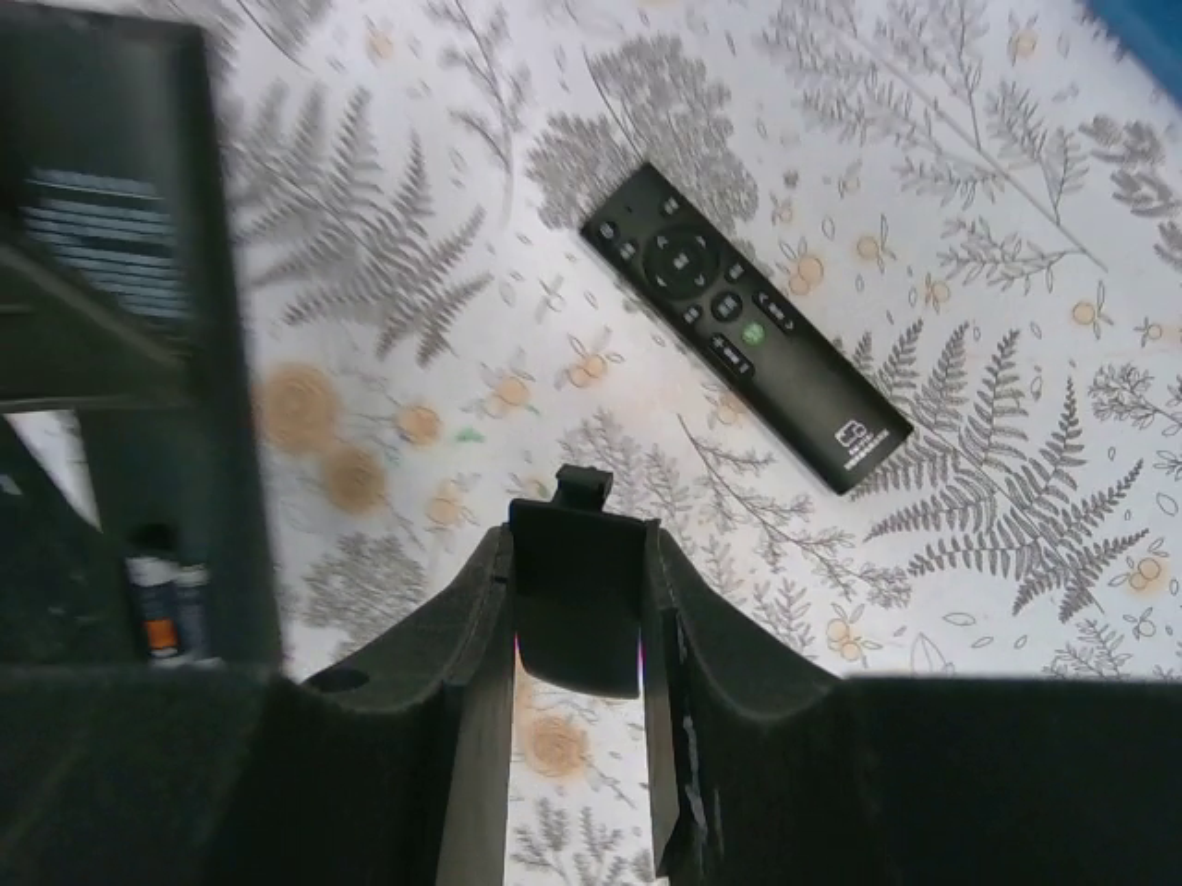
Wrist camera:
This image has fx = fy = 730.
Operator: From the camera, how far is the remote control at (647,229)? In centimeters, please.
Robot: 28.5
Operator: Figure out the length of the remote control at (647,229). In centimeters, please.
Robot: 14.8
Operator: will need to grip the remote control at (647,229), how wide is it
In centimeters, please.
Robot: 3.8
